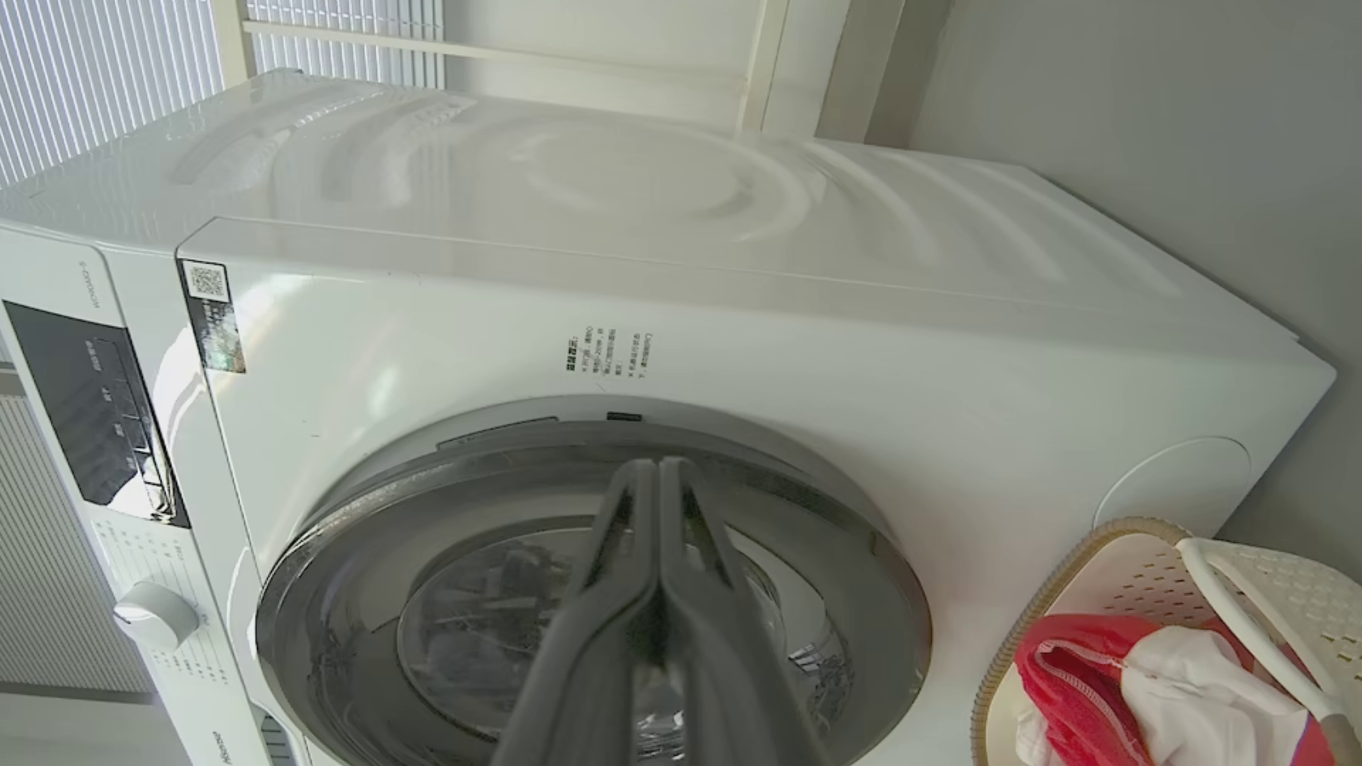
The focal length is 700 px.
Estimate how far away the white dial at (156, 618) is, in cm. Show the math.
Actual span: about 5.1 cm
Edges: (129, 591), (180, 642)
Apparent span = sqrt((180 - 129)^2 + (642 - 591)^2) = 72 px
Distance from the camera = focal length * actual span / apparent span = 700 * 5.1 / 72 = 49.6 cm
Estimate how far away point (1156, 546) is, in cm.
43.6
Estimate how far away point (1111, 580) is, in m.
0.471
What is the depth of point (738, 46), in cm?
124.3
